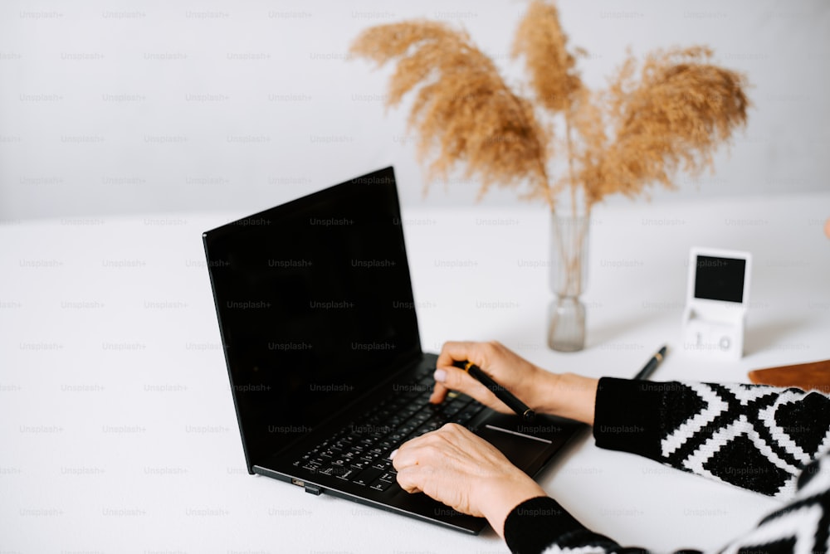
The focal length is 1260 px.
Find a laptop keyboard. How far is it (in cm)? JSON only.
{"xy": [385, 434], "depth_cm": 128.2}
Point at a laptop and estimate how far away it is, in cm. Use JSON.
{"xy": [342, 352], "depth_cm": 134.9}
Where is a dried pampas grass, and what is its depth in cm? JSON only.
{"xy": [459, 104], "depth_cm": 144.4}
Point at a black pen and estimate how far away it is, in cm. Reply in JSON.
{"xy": [497, 390], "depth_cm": 133.1}
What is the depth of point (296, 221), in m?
1.30
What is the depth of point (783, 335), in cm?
154.5
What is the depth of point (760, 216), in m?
1.95
